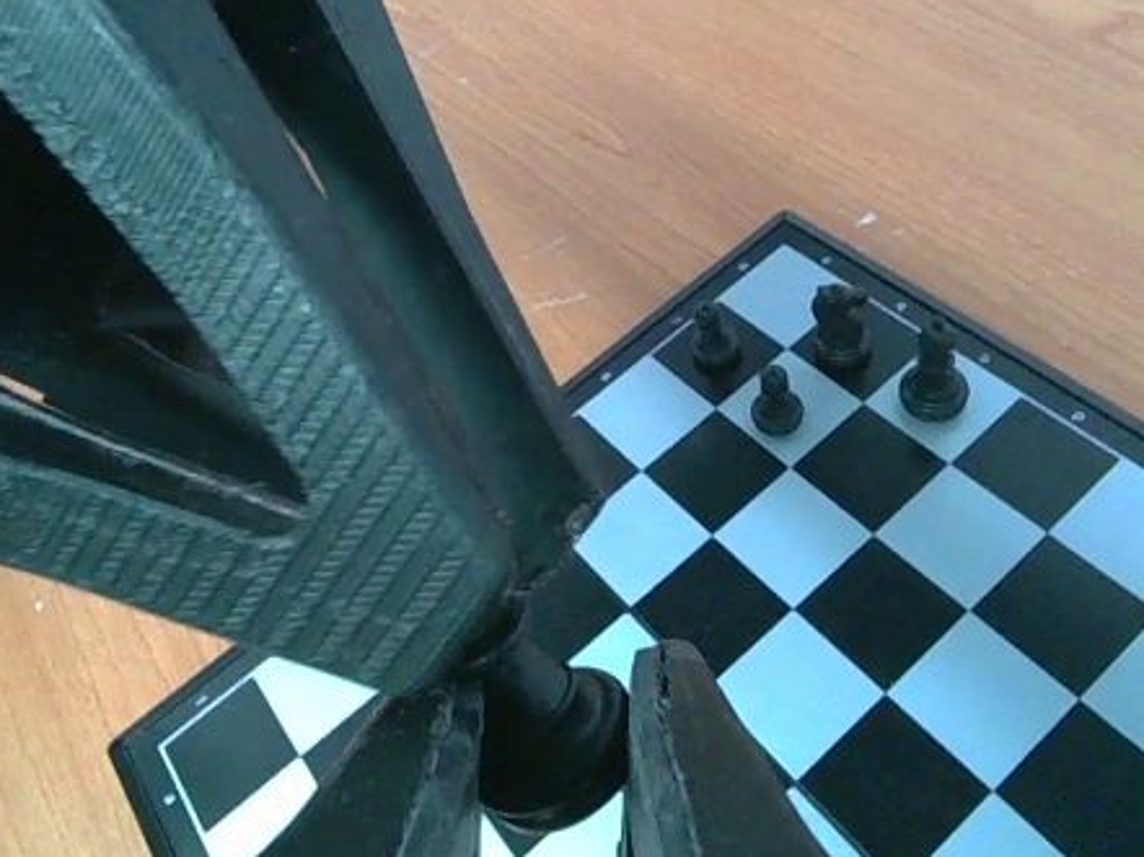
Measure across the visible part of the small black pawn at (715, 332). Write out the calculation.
Real span ≈ 2.3 cm
Endpoints: (715, 304), (715, 374)
Span in the image = 374 - 304 = 70 px
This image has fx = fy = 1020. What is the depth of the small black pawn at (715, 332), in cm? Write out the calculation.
Distance from the camera = focal length * real span / span in the image = 1020 * 2.3 / 70 = 33.5 cm
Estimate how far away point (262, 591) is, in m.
0.078
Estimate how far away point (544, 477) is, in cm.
8.9
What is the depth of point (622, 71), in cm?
46.6
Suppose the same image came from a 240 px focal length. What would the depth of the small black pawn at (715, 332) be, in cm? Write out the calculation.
Distance from the camera = focal length * real span / span in the image = 240 * 2.3 / 70 = 7.9 cm
